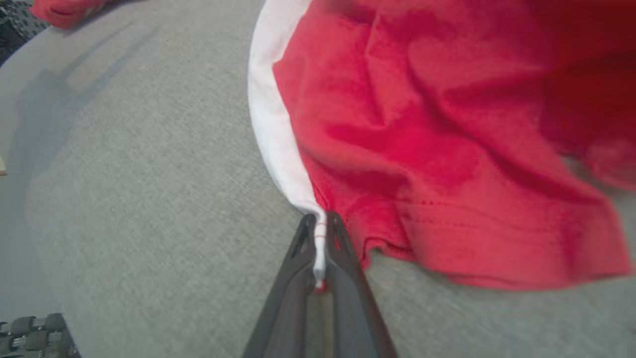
* **straight-line distance the surface at (461,313) to the surface at (98,115):** 237 mm
* **lens-to-surface at (179,187) distance:** 122 mm
* **nearer of the surface at (333,160) and the surface at (114,29):** the surface at (333,160)
